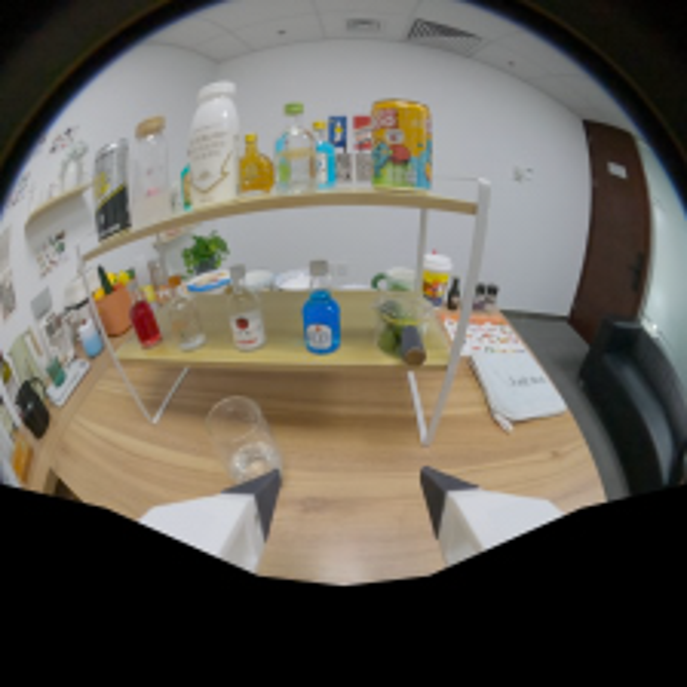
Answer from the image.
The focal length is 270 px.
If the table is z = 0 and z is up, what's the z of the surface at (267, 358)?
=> 6.2 in
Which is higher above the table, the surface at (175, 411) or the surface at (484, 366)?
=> The surface at (484, 366)
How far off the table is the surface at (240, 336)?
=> 7.1 in
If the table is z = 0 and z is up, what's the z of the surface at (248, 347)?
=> 6.5 in
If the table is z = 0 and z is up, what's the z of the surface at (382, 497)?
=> 0.0 in
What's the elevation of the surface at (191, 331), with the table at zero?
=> 7.3 in
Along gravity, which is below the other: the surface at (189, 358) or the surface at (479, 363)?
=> The surface at (479, 363)
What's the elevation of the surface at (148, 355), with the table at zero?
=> 6.2 in
